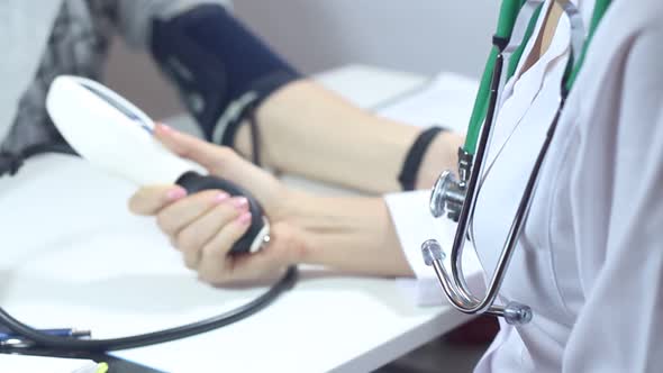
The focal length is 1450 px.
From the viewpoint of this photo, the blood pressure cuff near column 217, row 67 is 1.488m away.
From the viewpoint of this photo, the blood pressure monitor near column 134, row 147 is 1.191m away.
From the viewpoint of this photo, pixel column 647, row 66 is 0.867m away.
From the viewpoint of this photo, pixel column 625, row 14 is 0.873m away.
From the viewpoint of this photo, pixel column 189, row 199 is 1.195m away.
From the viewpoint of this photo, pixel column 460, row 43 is 1.906m away.
